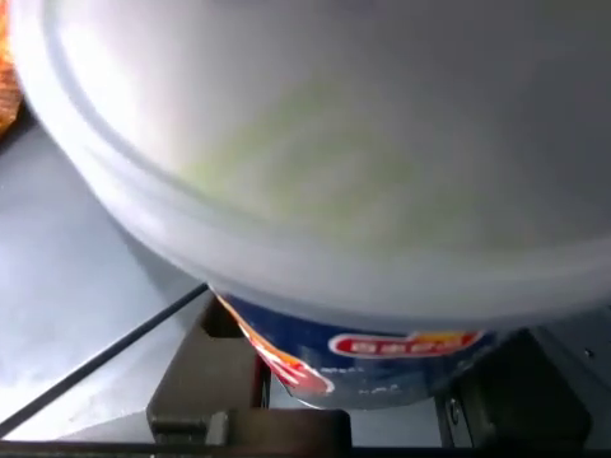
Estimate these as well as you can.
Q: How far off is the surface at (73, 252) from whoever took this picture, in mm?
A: The depth is 259 mm.
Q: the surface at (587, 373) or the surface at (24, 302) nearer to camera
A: Closer: the surface at (587, 373)
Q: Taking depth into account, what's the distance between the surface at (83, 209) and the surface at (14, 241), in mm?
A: The distance is about 44 mm.
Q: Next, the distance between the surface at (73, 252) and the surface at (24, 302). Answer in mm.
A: About 38 mm, straight-line.
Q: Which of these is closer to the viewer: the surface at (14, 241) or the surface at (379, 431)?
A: That's the surface at (379, 431).
